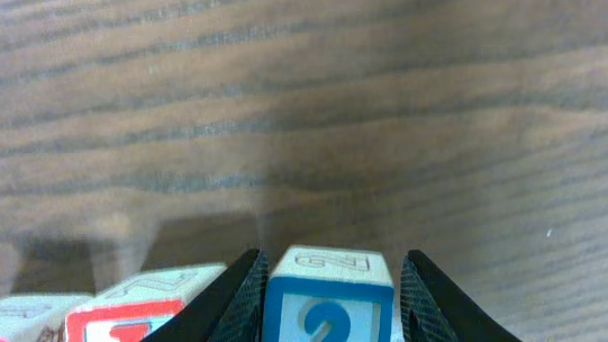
Question: Measure how far the cube at 329,293 is from the gripper's fingertips.
Answer: 0.015 metres

